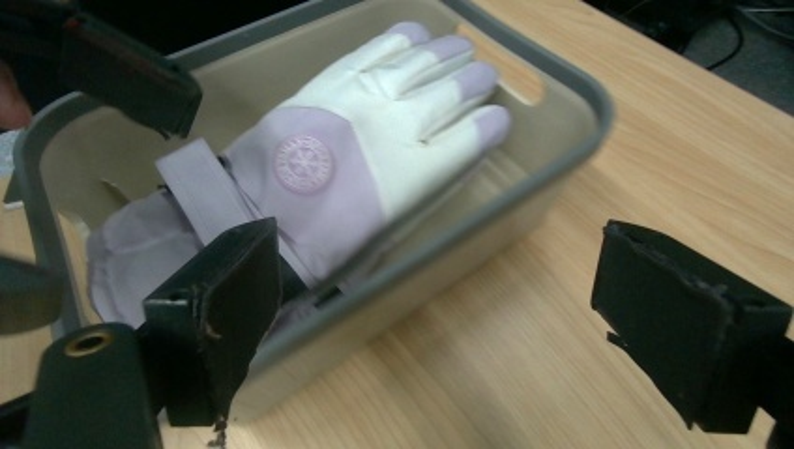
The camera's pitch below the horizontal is 57°.
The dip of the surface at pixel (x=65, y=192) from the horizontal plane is 86°.
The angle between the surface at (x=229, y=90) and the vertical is 11°.
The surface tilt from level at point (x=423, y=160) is 18°.
